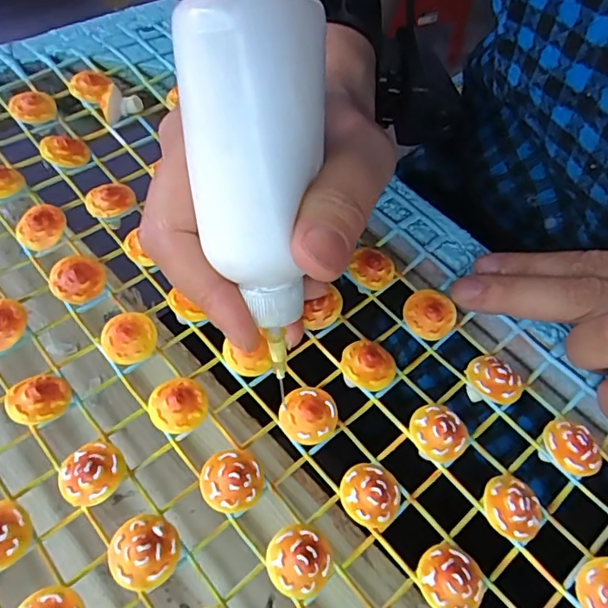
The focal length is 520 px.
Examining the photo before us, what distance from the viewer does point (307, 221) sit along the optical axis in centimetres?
13.2

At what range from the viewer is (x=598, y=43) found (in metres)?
0.179

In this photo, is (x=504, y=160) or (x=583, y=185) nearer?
(x=583, y=185)

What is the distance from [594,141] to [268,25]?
0.143 metres

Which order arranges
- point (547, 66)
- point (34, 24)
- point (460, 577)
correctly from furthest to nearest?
1. point (34, 24)
2. point (547, 66)
3. point (460, 577)

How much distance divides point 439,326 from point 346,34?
0.132 metres

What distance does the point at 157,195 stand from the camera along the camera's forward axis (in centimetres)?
14.6

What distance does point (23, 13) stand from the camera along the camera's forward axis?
174.6 centimetres

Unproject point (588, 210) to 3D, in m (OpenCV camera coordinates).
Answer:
(0.119, -0.039, 0.216)

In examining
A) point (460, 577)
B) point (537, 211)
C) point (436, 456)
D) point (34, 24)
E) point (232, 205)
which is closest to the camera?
point (232, 205)

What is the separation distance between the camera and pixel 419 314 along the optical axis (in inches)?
7.94

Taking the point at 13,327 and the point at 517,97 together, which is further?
the point at 517,97

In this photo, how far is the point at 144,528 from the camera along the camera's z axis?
154 mm

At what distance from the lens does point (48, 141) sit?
22.9 centimetres

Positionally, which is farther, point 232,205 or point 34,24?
point 34,24

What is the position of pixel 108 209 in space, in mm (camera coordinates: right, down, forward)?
(-82, -40, 218)

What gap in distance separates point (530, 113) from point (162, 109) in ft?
0.575

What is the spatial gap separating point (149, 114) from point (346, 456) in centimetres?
19.2

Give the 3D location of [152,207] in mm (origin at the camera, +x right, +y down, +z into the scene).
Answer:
(-43, -27, 146)

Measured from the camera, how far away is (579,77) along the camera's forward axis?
0.621ft

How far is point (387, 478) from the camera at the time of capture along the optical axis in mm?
169

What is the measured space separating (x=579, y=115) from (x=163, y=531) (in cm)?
20.6

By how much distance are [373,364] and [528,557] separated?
77 mm
